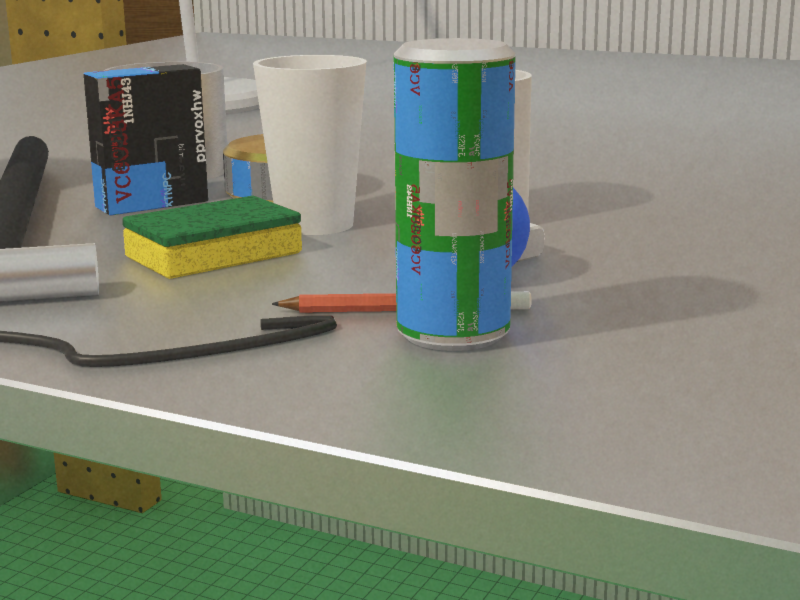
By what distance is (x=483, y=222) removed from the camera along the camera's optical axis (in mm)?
539

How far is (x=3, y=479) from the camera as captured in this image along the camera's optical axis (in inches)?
83.66

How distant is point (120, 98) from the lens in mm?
783

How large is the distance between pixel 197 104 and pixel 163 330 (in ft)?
0.872

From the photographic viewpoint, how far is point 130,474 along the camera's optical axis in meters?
2.084

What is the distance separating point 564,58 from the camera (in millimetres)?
1530

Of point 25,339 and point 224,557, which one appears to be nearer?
point 25,339

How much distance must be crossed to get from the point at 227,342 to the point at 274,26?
1.319 m

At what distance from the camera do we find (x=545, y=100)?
48.20 inches

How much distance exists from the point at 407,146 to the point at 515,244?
12.2 cm

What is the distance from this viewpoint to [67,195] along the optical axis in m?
0.856

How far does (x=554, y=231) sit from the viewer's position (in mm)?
753

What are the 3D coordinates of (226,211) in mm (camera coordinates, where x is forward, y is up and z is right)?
(710, 51, -99)

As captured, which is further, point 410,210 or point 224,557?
point 224,557

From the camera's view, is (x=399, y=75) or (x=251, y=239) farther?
(x=251, y=239)

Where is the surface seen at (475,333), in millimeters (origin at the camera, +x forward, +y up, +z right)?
(553, -15, 34)

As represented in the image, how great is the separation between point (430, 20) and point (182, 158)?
941 mm
